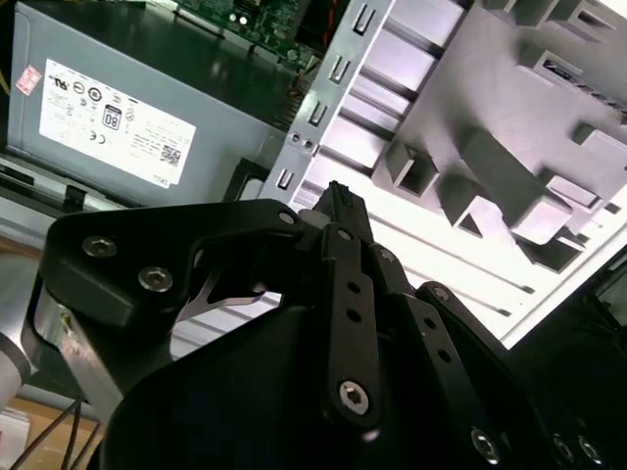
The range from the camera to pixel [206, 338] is 19.7 in.
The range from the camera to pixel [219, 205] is 4.3 in.
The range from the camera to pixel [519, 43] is 12.0 in.
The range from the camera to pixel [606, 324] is 46.1 in.
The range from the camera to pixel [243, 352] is 2.9 in.
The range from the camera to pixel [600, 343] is 57.2 in.
